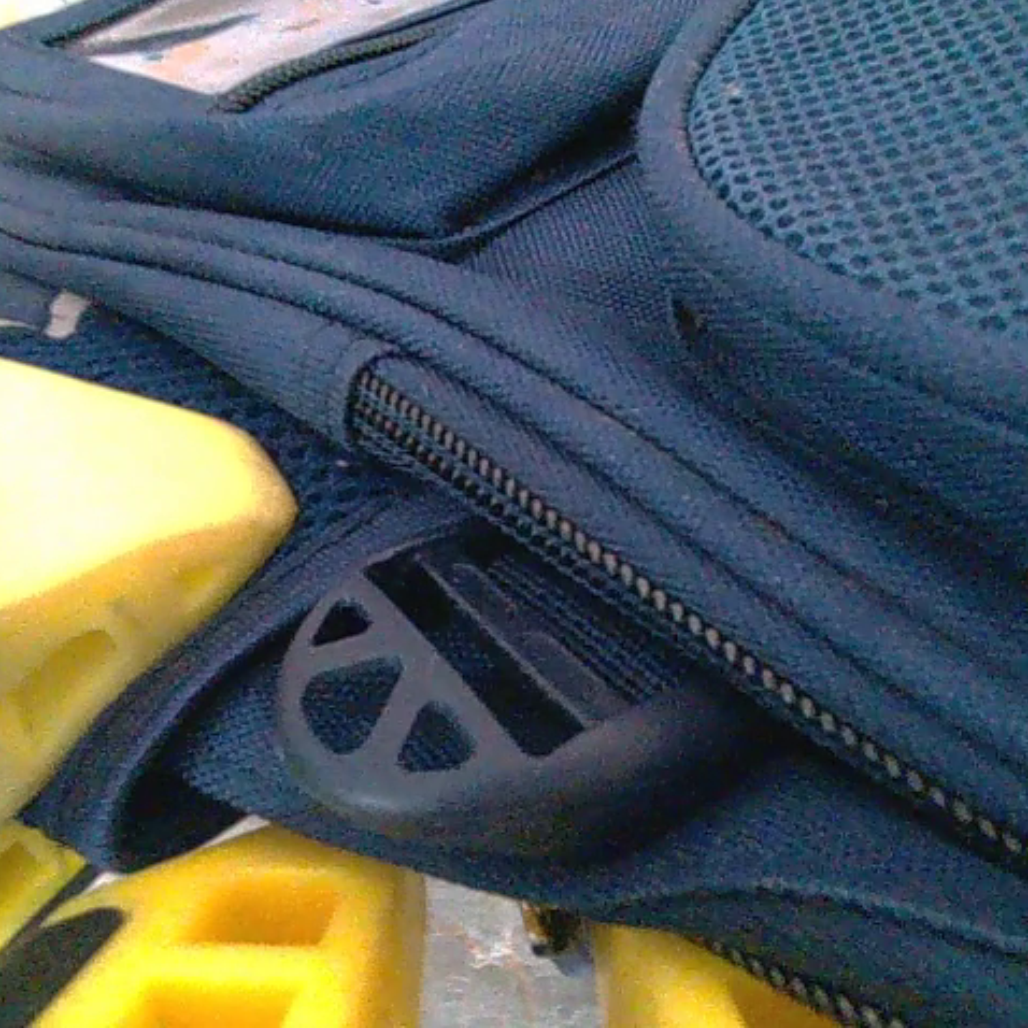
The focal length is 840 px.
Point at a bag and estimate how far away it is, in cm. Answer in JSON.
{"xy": [727, 521], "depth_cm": 6.9}
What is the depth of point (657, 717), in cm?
6.6
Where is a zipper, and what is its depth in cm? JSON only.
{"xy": [392, 426], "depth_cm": 8.3}
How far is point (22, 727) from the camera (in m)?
0.07
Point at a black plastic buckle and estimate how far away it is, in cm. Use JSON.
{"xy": [450, 717], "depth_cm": 6.8}
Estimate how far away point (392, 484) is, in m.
0.09
